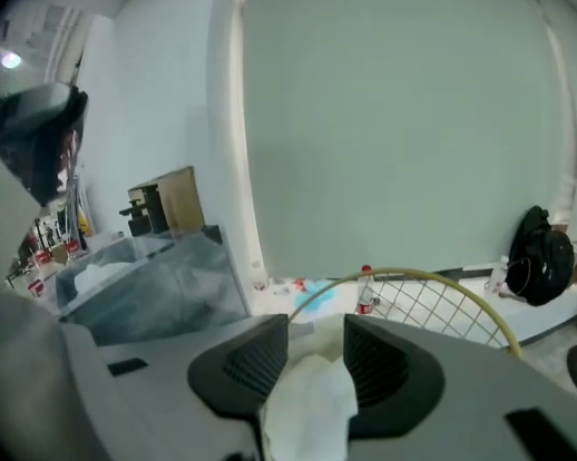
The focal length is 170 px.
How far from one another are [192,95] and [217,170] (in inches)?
11.10

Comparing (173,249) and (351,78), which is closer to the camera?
(173,249)

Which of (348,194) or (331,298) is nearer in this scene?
(348,194)

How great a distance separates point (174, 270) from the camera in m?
0.385

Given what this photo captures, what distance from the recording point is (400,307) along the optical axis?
0.567 m

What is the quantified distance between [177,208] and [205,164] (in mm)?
219

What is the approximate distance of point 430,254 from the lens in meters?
0.549

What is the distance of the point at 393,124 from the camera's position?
0.457 m

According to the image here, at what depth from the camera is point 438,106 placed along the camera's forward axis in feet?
1.238

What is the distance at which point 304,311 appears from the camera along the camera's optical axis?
0.663 meters

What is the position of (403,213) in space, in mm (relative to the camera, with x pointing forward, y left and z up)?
(539, -429, 67)

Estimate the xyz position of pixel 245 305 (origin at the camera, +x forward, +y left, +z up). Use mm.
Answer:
(643, 177, -300)

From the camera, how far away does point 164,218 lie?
1.832 feet

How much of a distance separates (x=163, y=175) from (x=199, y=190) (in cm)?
21.7

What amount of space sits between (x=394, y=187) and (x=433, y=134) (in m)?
0.256

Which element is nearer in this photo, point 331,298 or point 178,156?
point 178,156

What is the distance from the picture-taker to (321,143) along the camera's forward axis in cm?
54.5

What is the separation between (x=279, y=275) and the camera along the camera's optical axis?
73.8cm

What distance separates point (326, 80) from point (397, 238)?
0.651 meters

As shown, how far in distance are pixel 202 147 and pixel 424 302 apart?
103.8cm

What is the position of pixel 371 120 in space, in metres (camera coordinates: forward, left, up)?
(0.477, -0.276, 0.386)
